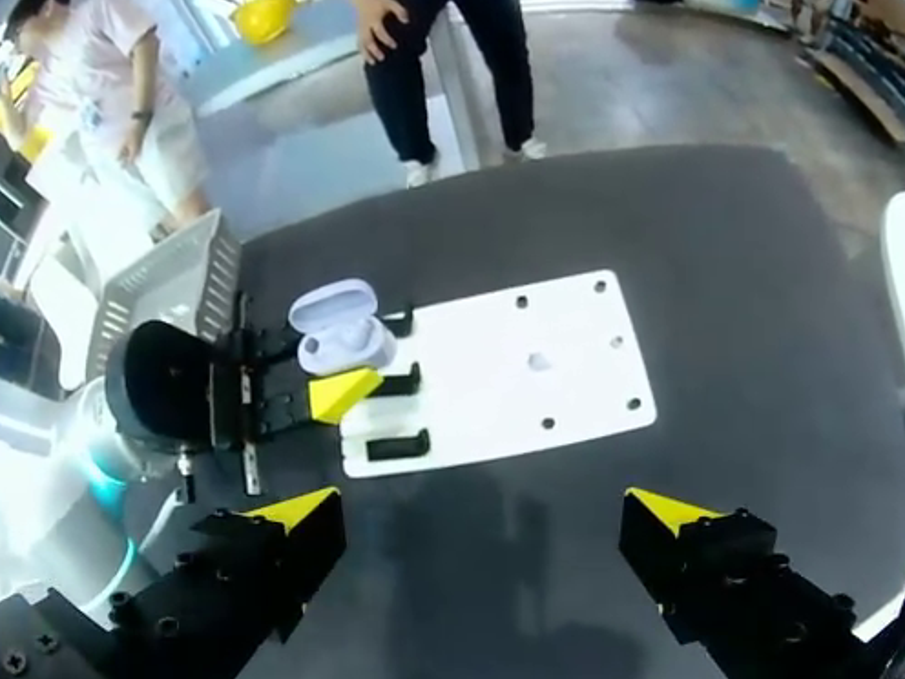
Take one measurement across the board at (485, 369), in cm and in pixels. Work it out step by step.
True span: about 15.9 cm
Endpoints: (471, 297), (503, 456)
Span in the image = sqrt((503 - 471)^2 + (456 - 297)^2) = 162 px
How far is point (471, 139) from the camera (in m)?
1.073
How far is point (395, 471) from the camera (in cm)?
34.2
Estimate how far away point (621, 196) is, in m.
0.411
